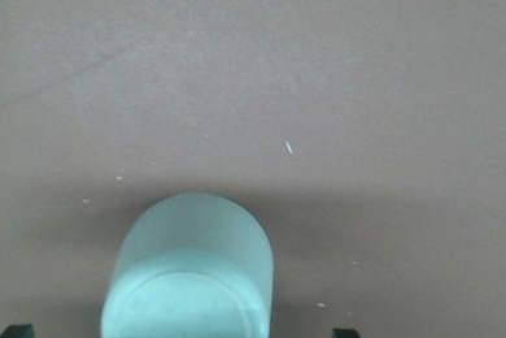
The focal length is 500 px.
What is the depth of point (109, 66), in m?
0.243
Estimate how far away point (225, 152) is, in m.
0.245
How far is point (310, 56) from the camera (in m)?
0.243
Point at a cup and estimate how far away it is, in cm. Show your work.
Location: (184, 324)
Edge pixels: (109, 286), (269, 318)
Apparent span = sqrt((269 - 109)^2 + (318 - 286)^2) = 163 px
True span: about 5.4 cm
Depth = focal length * true span / apparent span = 500 * 5.4 / 163 = 16.6 cm
